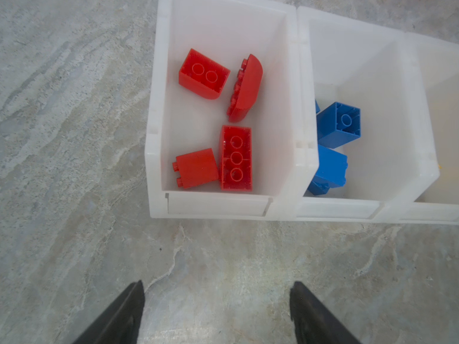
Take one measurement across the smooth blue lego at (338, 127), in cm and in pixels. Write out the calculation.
True span: about 4.6 cm
Edge pixels: (338, 102), (338, 146)
Span in pixels = 146 - 102 = 44 px
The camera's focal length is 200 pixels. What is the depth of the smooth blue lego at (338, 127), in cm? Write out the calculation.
Distance from the camera = focal length * true span / span in pixels = 200 * 4.6 / 44 = 20.9 cm
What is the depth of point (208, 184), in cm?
21.4
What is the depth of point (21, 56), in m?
0.204
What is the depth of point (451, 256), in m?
0.256
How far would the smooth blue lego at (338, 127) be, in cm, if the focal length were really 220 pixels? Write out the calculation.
Distance from the camera = focal length * true span / span in pixels = 220 * 4.6 / 44 = 23.0 cm
